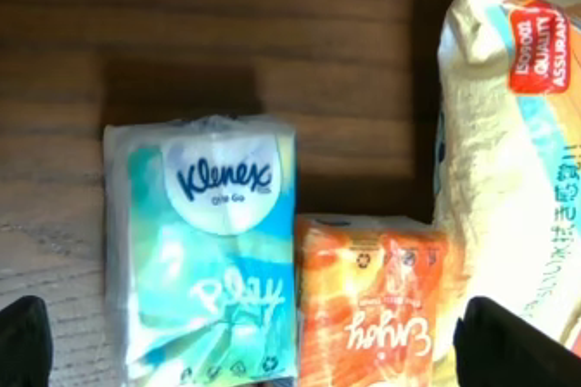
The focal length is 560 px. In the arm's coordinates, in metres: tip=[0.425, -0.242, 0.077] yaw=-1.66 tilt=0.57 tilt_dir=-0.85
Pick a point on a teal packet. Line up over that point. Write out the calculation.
Teal packet: pixel (201, 173)
Where the gripper would land: (162, 255)
Offset right in the picture ≈ 0.010 m
Offset up in the picture ≈ 0.020 m
Picture right, in the arm's axes = (cos(yaw), sin(yaw)) = (cos(-1.66), sin(-1.66)) = (-0.089, -0.996)
Picture up, in the arm's axes = (-sin(yaw), cos(yaw)) = (0.996, -0.089)
Move = offset right × picture right + offset up × picture up = 0.010 × (-0.089, -0.996) + 0.020 × (0.996, -0.089) = (0.019, -0.012) m
Target = tip + move = (0.425, -0.242) + (0.019, -0.012) = (0.444, -0.254) m
Length of the move = √(0.019² + (-0.012)²) = 0.022 m
Lined up already (within 0.02 m)? 0.022 ≥ 0.02, so no
